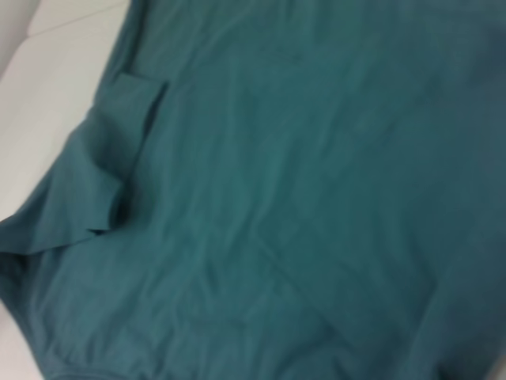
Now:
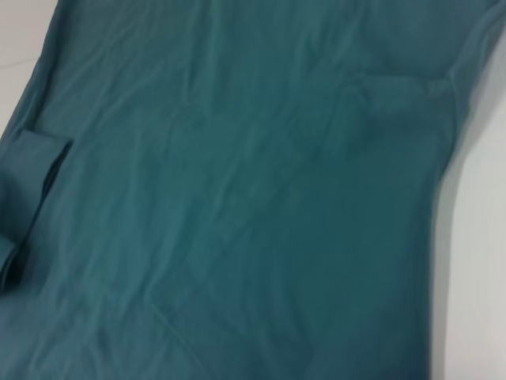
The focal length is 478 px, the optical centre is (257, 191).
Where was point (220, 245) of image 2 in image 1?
[327, 183]
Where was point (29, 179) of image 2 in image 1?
[129, 120]
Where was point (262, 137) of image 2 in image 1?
[371, 68]
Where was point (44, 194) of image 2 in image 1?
[144, 135]
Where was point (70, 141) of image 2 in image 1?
[167, 82]
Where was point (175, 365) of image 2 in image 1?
[283, 298]
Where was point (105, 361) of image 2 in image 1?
[213, 292]
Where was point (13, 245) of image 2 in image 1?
[118, 183]
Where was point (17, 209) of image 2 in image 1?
[120, 149]
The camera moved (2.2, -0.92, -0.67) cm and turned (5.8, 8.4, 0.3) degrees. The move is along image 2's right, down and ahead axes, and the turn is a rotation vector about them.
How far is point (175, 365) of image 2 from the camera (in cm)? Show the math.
In image 1: (283, 298)
Lens distortion: small
Corrected for the turn = (283, 298) rotated by (-5.8, -8.4, -0.3) degrees = (213, 351)
Disparity in x = 213 − 175 = 38 px
Pixels from centre = 213 − 257 = -44 px
Depth = (focal length × move right − pixels from centre × move ahead) ÷ disparity = (478 × 2.2 − (-44) × (-0.67)) ÷ 38 = (1051.6 − 29.48) ÷ 38 = 1022.12 ÷ 38 = 26.9 cm
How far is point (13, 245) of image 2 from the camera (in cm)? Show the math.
In image 1: (118, 183)
Lens distortion: small
Corrected for the turn = (118, 183) rotated by (-5.8, -8.4, -0.3) degrees = (37, 233)
Disparity in x = 37 − 13 = 24 px
Pixels from centre = 37 − 257 = -220 px
Depth = (focal length × move right − pixels from centre × move ahead) ÷ disparity = (478 × 2.2 − (-220) × (-0.67)) ÷ 24 = (1051.6 − 147.4) ÷ 24 = 904.2 ÷ 24 = 37.7 cm
